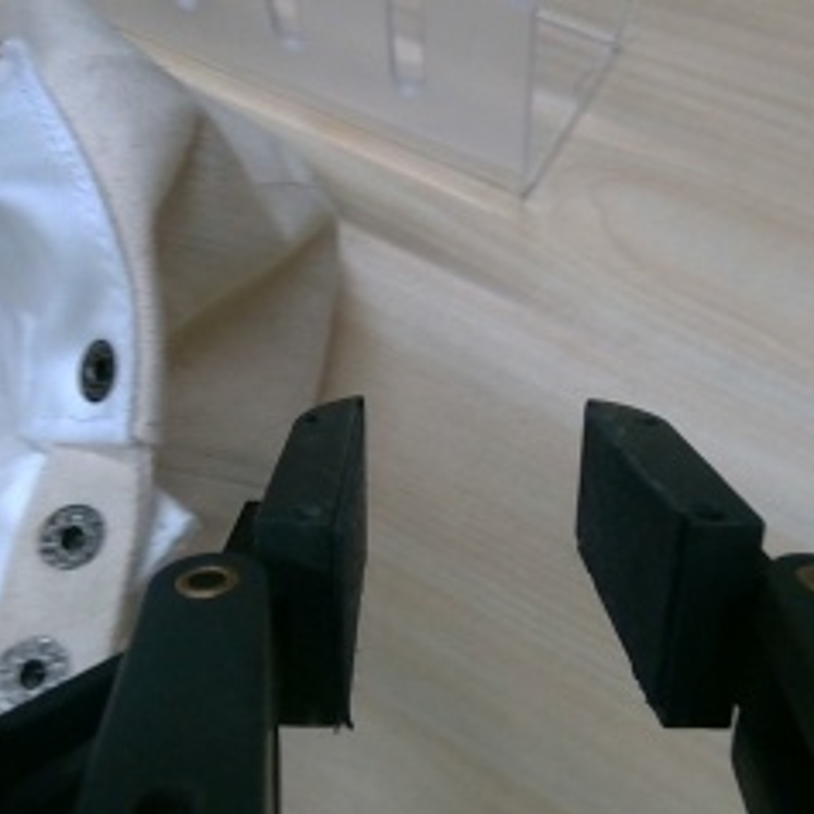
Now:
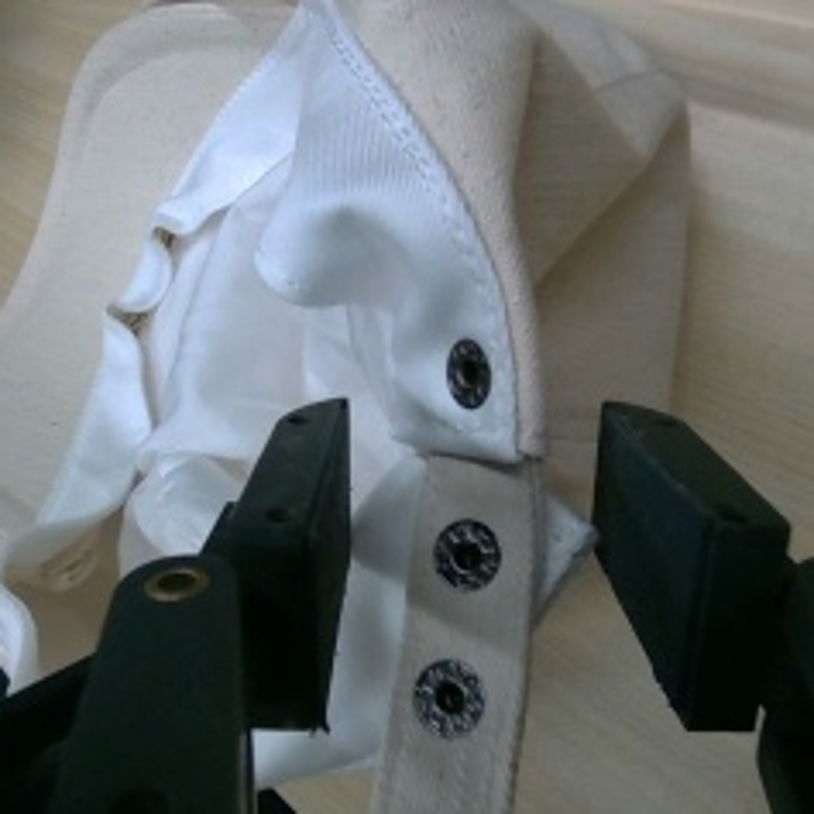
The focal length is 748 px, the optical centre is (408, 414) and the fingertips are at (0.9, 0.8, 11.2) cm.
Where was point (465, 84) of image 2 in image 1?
[128, 128]
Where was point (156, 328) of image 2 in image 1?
out of view
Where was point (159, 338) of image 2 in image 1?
out of view
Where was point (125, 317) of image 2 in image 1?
out of view
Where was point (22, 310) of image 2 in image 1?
out of view
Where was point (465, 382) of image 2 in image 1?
[94, 379]
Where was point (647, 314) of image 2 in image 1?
[288, 380]
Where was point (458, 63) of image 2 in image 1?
[126, 113]
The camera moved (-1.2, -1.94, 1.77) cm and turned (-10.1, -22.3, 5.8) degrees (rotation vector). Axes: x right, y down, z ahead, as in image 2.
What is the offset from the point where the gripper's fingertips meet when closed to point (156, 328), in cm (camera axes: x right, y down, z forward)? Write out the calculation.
Same point in image 1: out of view, so can't triangulate
Estimated depth ≈ 25.4 cm
Right of the camera = (x - centre x) · depth / focal length = (156 - 408) · 25.4 / 748 = -8.6 cm
Down from the camera = (y - centre y) · depth / focal length = (328 - 414) · 25.4 / 748 = -2.9 cm
From the fingertips = (right, down, depth) - fingertips = (-8.6, -2.9, 25.4) - (0.9, 0.8, 11.2) = (-9.5, -3.7, 14.2) cm
Would the fingertips close on that exact spot? no
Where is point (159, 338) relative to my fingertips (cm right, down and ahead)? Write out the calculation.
Same point in image 1: out of view, so can't triangulate
Estimated depth ≈ 25.3 cm
Right of the camera = (x - centre x) · depth / focal length = (159 - 408) · 25.3 / 748 = -8.4 cm
Down from the camera = (y - centre y) · depth / focal length = (338 - 414) · 25.3 / 748 = -2.6 cm
From the fingertips = (right, down, depth) - fingertips = (-8.4, -2.6, 25.3) - (0.9, 0.8, 11.2) = (-9.3, -3.4, 14.1) cm
Would the fingertips close on that exact spot? no
